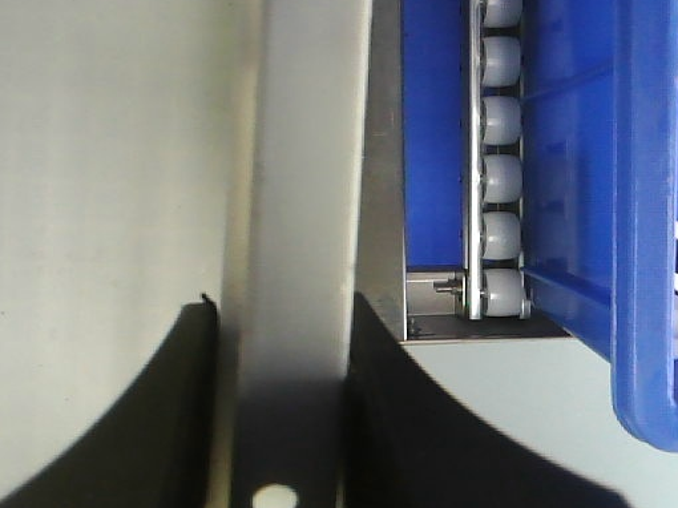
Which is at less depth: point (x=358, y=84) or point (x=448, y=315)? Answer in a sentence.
Point (x=358, y=84) is closest.
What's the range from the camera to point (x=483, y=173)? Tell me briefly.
Somewhere near 38.8cm.
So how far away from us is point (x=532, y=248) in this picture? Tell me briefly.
37.4cm.
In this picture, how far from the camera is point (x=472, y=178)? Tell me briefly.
About 38.8cm from the camera.
